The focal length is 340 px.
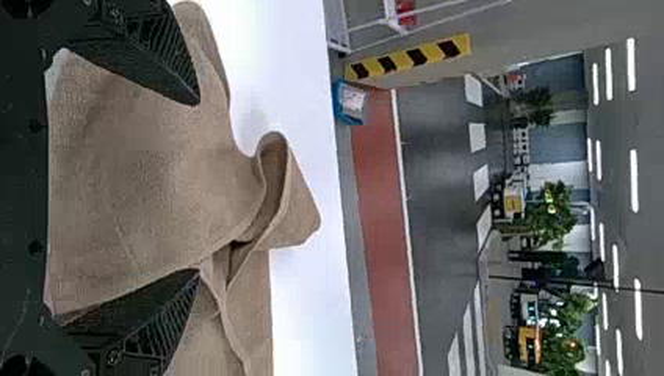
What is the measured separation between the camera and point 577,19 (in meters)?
1.58

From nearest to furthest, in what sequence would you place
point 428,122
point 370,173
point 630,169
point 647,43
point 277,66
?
point 277,66 < point 370,173 < point 428,122 < point 647,43 < point 630,169

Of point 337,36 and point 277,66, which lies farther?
point 337,36

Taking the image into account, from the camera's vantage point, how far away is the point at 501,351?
25.191 feet

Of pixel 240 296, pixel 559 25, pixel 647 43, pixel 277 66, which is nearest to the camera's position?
pixel 240 296

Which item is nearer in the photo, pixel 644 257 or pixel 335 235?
pixel 335 235

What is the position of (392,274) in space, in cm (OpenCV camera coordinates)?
(49.5, 72.8, 279.4)

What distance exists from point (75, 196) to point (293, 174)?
0.585ft

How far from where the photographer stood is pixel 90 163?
239mm

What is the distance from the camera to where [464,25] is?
1.83m

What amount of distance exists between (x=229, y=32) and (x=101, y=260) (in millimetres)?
283

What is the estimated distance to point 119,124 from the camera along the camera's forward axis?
0.25 meters

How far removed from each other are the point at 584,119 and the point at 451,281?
11.26 meters

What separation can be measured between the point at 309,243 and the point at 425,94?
12.385 feet

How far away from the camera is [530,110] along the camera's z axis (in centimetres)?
1258.0

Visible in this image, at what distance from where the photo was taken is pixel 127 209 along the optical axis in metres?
0.25

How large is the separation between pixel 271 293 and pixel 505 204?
336.14 inches

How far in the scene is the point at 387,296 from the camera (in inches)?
105.79

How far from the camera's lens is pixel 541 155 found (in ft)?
42.33

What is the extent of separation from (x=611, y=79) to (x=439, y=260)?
7.57 meters

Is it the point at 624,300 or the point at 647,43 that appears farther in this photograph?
the point at 624,300

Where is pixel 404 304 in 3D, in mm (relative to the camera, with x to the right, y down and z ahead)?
(641, 1043, 2988)

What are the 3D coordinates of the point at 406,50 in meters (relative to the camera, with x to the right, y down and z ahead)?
(0.441, -0.807, 2.010)
